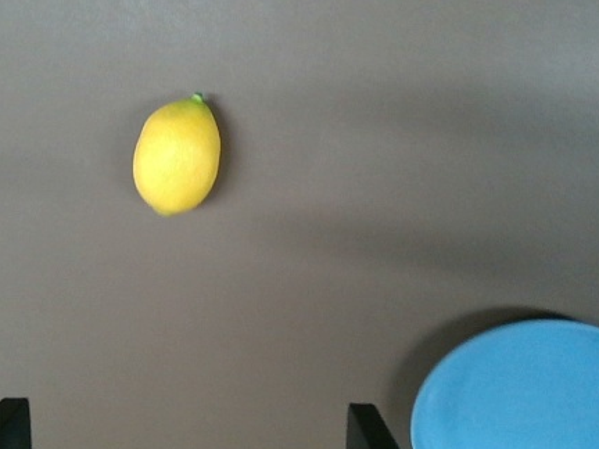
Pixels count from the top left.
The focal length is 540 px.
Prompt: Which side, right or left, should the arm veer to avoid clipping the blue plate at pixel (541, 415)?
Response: Left

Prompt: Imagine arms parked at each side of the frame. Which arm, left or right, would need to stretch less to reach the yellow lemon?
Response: Left

